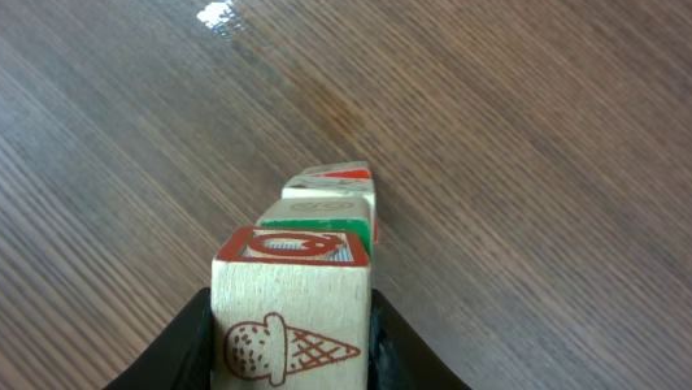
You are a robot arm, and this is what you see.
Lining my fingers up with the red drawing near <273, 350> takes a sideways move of 3 mm to the left.
